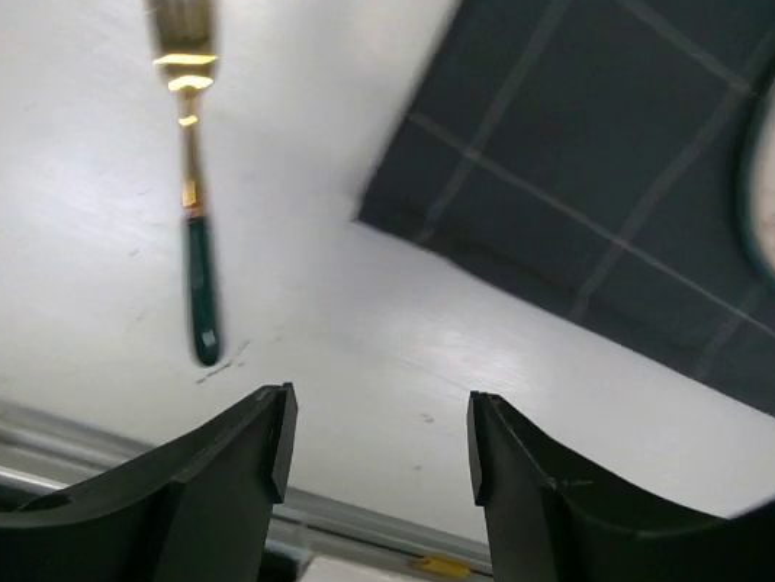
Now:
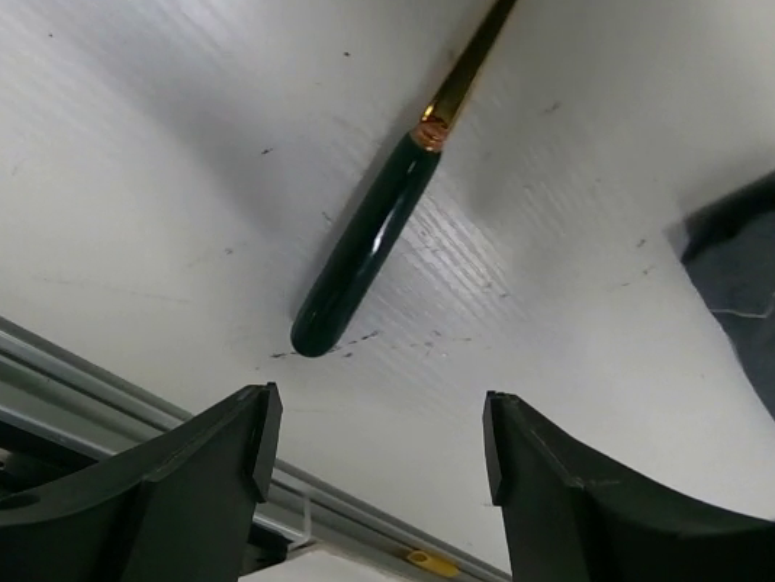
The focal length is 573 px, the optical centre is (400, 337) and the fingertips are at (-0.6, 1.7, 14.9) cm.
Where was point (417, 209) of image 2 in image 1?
[216, 253]
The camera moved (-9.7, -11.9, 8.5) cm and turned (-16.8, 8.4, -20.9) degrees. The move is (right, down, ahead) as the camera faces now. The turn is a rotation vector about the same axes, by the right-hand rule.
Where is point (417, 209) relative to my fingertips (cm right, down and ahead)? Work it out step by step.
In image 1: (216, 253)
Lens distortion: small
With the camera's turn undone = (216, 253) rotated by (16.8, -8.4, 20.9) degrees = (176, -31)
Parallax in x = 176 - 417 = -241 px
Pixels from centre = 176 - 400 = -224 px
Depth = (focal length * move right - pixels from centre * move ahead) / parallax = (573 * (-9.7) - (-224) * 8.5) / (-241) = (-5558.1 - (-1904)) / (-241) = -3654.1 / (-241) = 15.2 cm
Right of the camera = (x - centre x) * depth / focal length = (417 - 400) * 15.2 / 573 = 0.5 cm
Down from the camera = (y - centre y) * depth / focal length = (209 - 337) * 15.2 / 573 = -3.4 cm
Offset = (right, down, depth) - fingertips = (0.5, -3.4, 15.2) - (-0.6, 1.7, 14.9) = (1.1, -5.1, 0.3) cm
Would the fingertips close on that exact spot? no
